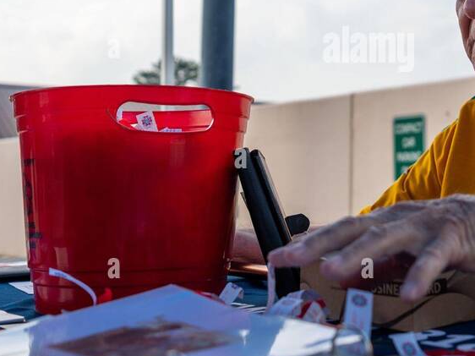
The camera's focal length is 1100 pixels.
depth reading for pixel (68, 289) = 1.20 meters
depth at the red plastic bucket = 1.18 meters
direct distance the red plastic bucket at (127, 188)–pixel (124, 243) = 0.06 meters
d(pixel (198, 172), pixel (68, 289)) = 0.19 meters
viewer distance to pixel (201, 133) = 1.21 meters
